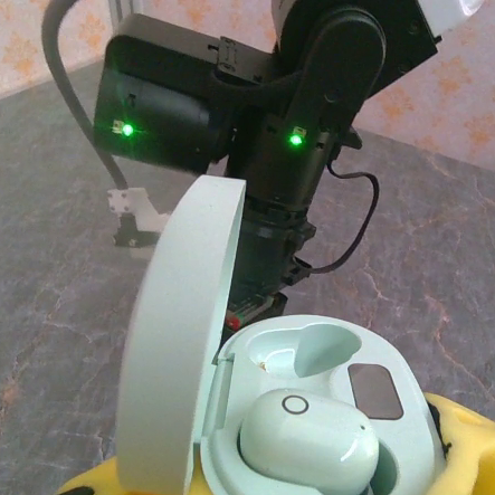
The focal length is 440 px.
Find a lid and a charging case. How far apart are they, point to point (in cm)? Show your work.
Lid: at (180, 306), depth ≈ 5.7 cm
Charging case: at (188, 391), depth ≈ 5.5 cm
Gap in the image plane ≈ 1.1 cm
Depth gap = 5.7 − 5.5 = 0.2 cm
Straight-line distance = √(gap in the image plane² + depth gap²) = √(1.1² + 0.2²) = 1.1 cm
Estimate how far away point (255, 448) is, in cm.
6.3
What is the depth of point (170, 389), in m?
0.054
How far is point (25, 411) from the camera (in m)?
0.295
